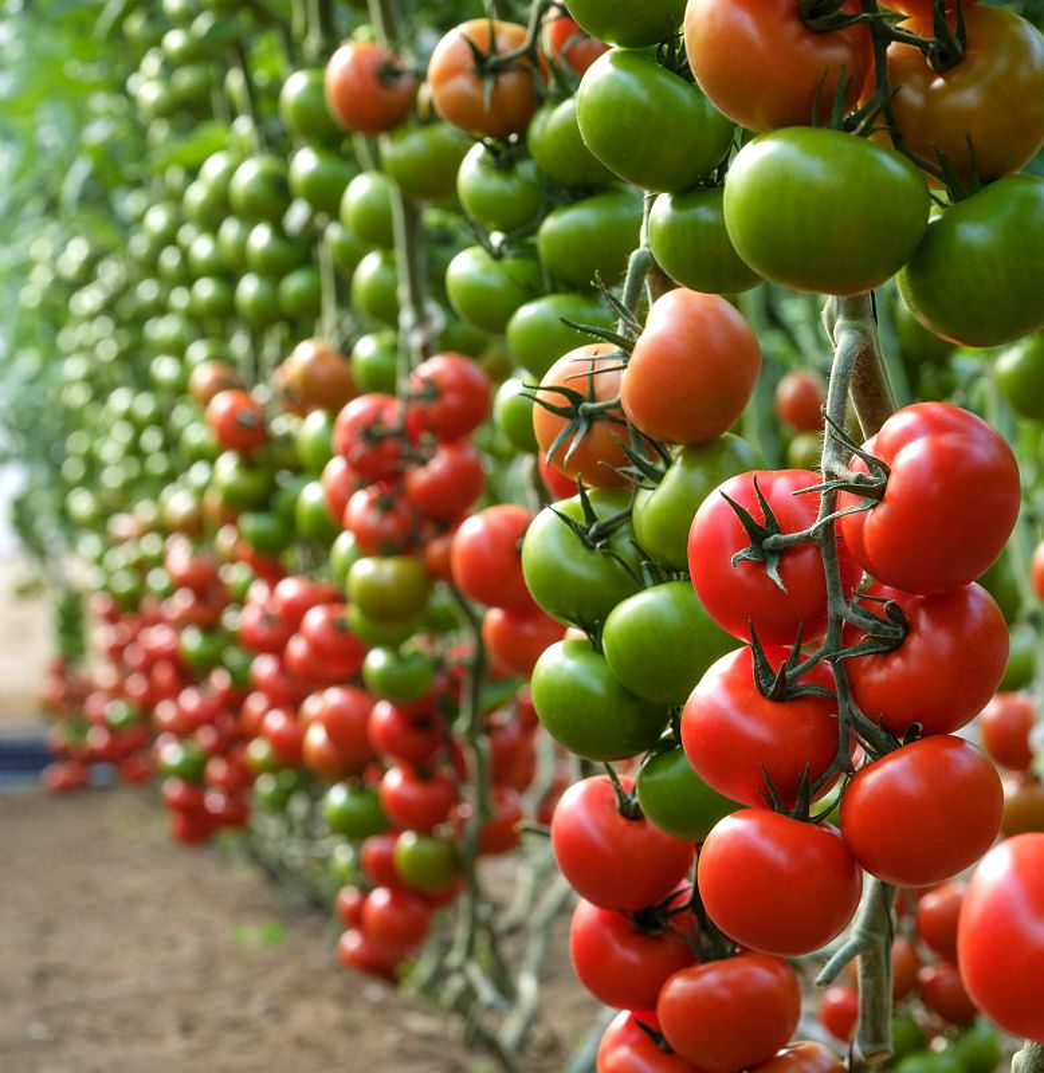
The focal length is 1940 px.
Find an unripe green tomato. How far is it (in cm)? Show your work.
Location: (663, 643)
Edges: (609, 664), (714, 621)
Size in pixels = √((714 − 609)² + (664 − 621)²) = 113 px
Actual size ≈ 5.0 cm
Depth = focal length × actual size ÷ size in pixels = 1940 × 5.0 ÷ 113 = 85.8 cm
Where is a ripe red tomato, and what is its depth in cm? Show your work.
Location: (934, 500)
Edges: (901, 588), (968, 412)
Size in pixels = √((968 − 901)² + (588 − 412)²) = 188 px
Actual size ≈ 6.8 cm
Depth = focal length × actual size ÷ size in pixels = 1940 × 6.8 ÷ 188 = 70.2 cm
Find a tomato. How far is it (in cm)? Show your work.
Location: (824, 211)
Edges: (725, 195), (926, 224)
Size in pixels = √((926 − 725)² + (224 − 195)²) = 203 px
Actual size ≈ 7.5 cm
Depth = focal length × actual size ÷ size in pixels = 1940 × 7.5 ÷ 203 = 71.7 cm
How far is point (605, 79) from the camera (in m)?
0.842
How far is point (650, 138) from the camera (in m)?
0.819
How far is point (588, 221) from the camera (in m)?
1.053
